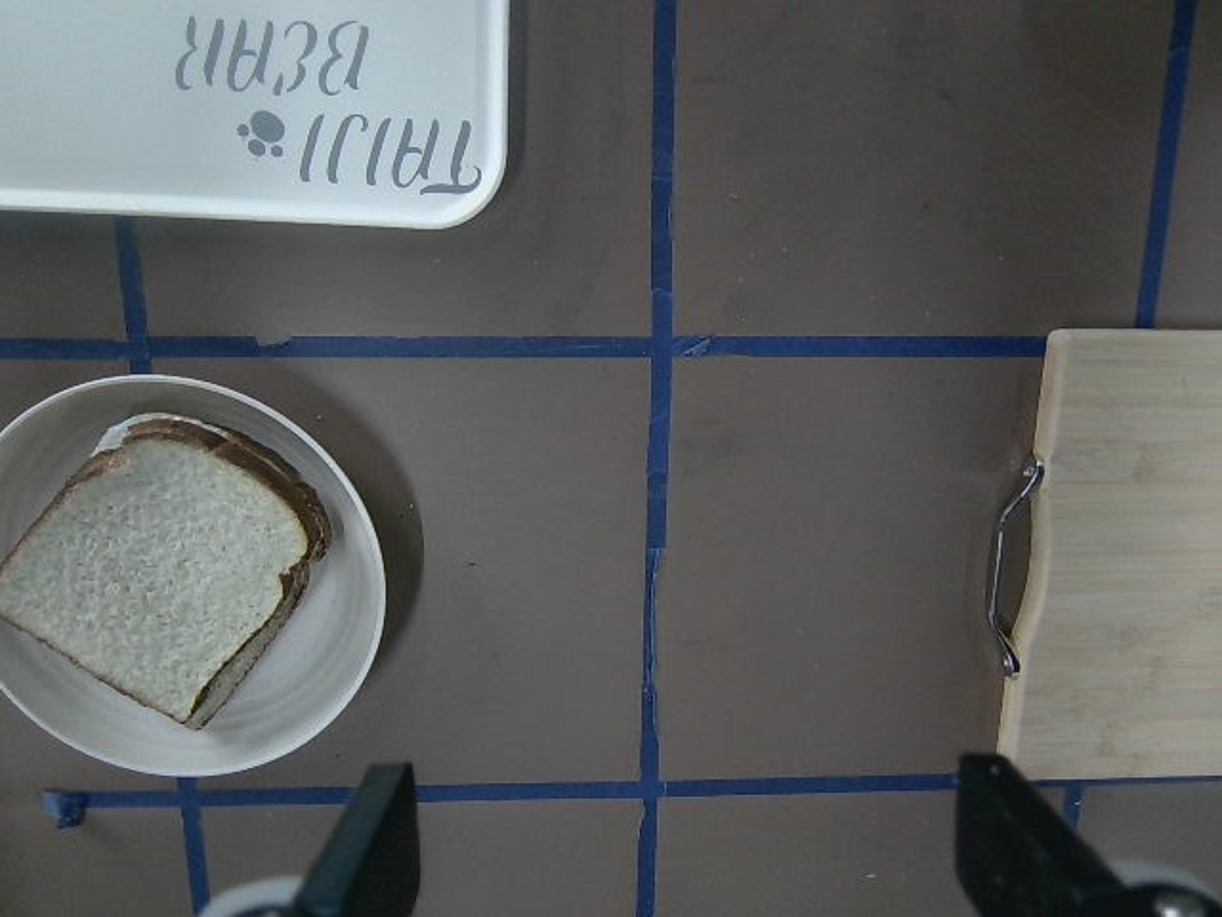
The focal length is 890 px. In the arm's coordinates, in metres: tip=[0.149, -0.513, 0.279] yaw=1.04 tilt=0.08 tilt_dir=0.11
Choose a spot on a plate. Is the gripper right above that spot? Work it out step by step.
Plate: at (312, 669)
Spot straight below the gripper: (613, 477)
Gap right in the picture ~ -0.154 m
Gap up in the picture ~ -0.093 m
Picture right, in the arm's axes = (cos(yaw), sin(yaw)) = (cos(1.04), sin(1.04)) = (0.506, 0.862)
Picture up, in the arm's axes = (-sin(yaw), cos(yaw)) = (-0.862, 0.506)
Move = gap right * picture right + gap up * picture up = -0.154 * (0.506, 0.862) + (-0.093) * (-0.862, 0.506) = (0.002, -0.180) m
Goal = tip + move = (0.149, -0.513) + (0.002, -0.180) = (0.151, -0.693) m
Length of the move = sqrt(0.002**2 + (-0.180)**2) = 0.180 m
Lined up (within 0.02 m)? 0.180 >= 0.02, so no
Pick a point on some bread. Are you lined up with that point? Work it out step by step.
Bread: at (163, 568)
Spot straight below the gripper: (613, 477)
Gap right in the picture ~ -0.205 m
Gap up in the picture ~ -0.026 m
Picture right, in the arm's axes = (cos(yaw), sin(yaw)) = (cos(1.04), sin(1.04)) = (0.506, 0.862)
Picture up, in the arm's axes = (-sin(yaw), cos(yaw)) = (-0.862, 0.506)
Move = gap right * picture right + gap up * picture up = -0.205 * (0.506, 0.862) + (-0.026) * (-0.862, 0.506) = (-0.081, -0.190) m
Goal = tip + move = (0.149, -0.513) + (-0.081, -0.190) = (0.068, -0.703) m
Length of the move = sqrt((-0.081)**2 + (-0.190)**2) = 0.207 m
Lined up (within 0.02 m)? 0.207 >= 0.02, so no
